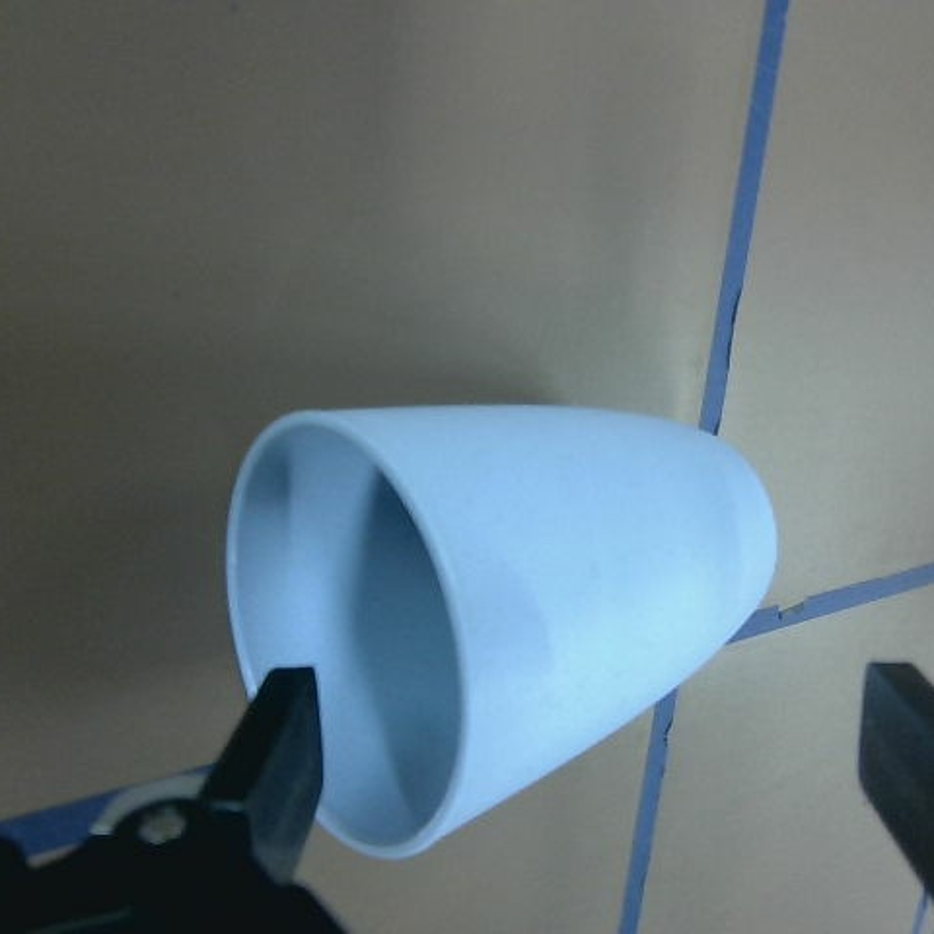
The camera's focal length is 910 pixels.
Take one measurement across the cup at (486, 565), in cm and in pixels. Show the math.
Actual span ~ 7.2 cm
Edge pixels: (391, 410), (596, 743)
Apparent span = sqrt((596 - 391)**2 + (743 - 410)**2) = 391 px
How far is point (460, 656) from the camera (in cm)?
13.4
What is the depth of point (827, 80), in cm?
26.8
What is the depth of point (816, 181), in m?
0.276
